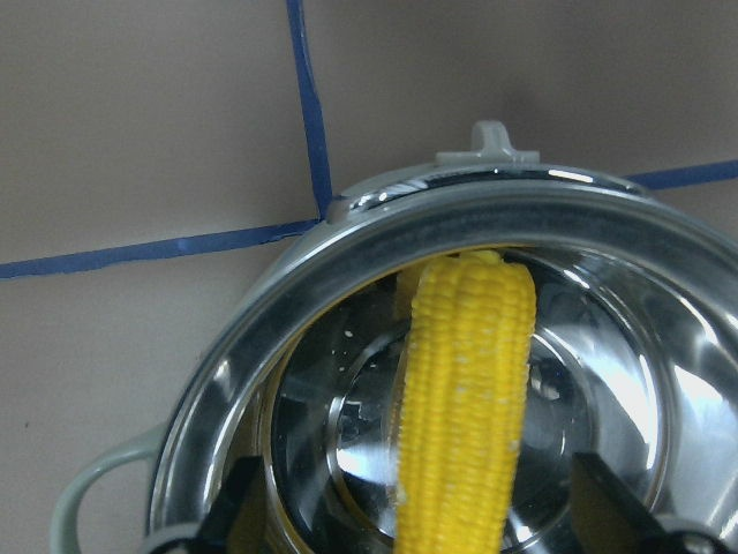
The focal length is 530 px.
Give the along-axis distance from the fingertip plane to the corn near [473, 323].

26 mm

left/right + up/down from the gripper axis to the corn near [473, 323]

right: 22 mm and up: 40 mm

